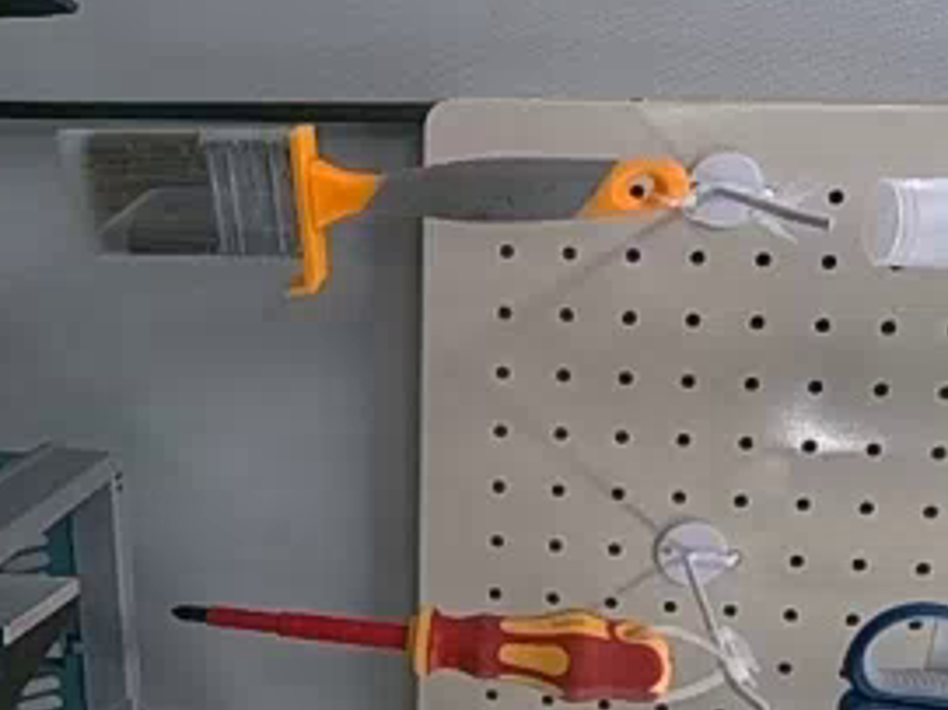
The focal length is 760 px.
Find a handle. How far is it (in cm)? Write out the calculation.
Position in the image: (585, 655)
Edges: (413, 653), (669, 659)
Span in the image = sqrt((669 - 413)^2 + (659 - 653)^2) = 256 px
Physical span ≈ 9.8 cm
Distance = focal length * physical span / span in the image = 760 * 9.8 / 256 = 29.1 cm
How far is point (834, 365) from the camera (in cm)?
36.2
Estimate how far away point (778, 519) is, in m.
0.38
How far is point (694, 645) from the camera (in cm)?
37.8
